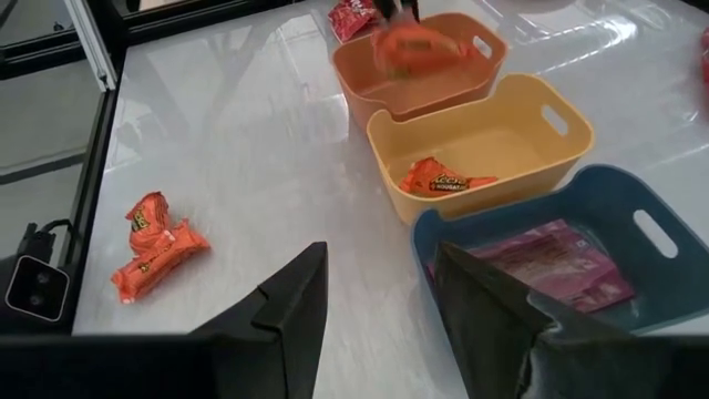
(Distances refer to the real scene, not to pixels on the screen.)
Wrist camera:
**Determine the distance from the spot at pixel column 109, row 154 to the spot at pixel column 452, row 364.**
16.1 inches.

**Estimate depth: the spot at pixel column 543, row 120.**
11.9 inches.

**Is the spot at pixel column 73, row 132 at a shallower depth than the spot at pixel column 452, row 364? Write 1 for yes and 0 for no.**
0

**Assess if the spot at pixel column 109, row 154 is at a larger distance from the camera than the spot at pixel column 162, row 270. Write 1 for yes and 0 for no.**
1

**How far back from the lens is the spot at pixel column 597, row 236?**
10.3 inches.

